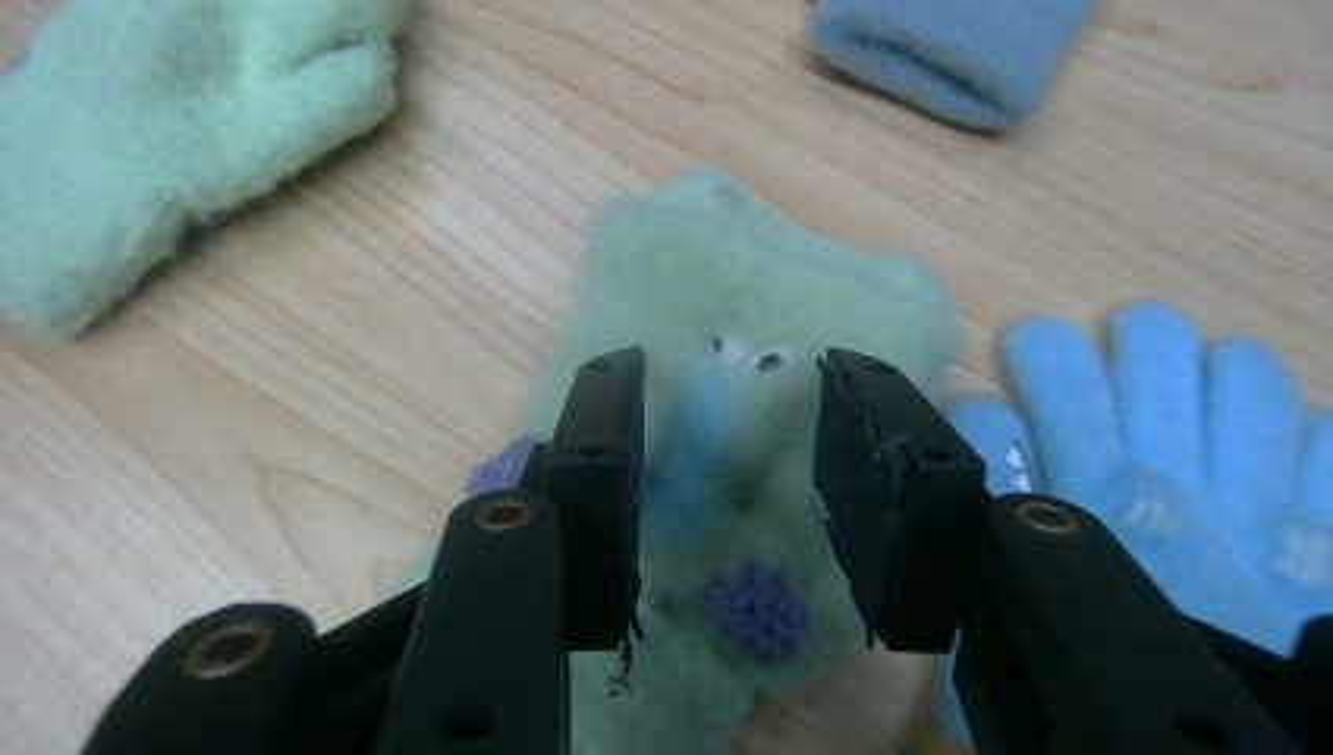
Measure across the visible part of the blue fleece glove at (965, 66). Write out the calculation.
Actual size ≈ 5.1 cm
Endpoints: (831, 66), (1057, 66)
Size in the image = 1057 - 831 = 226 px
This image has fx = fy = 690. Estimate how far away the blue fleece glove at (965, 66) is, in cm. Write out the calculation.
Distance from the camera = focal length × actual size / size in the image = 690 × 5.1 / 226 = 15.6 cm
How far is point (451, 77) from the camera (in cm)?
17.0
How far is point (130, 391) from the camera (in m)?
0.14
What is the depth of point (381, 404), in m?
0.14
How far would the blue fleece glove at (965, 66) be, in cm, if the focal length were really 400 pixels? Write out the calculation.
Distance from the camera = focal length × actual size / size in the image = 400 × 5.1 / 226 = 9.0 cm
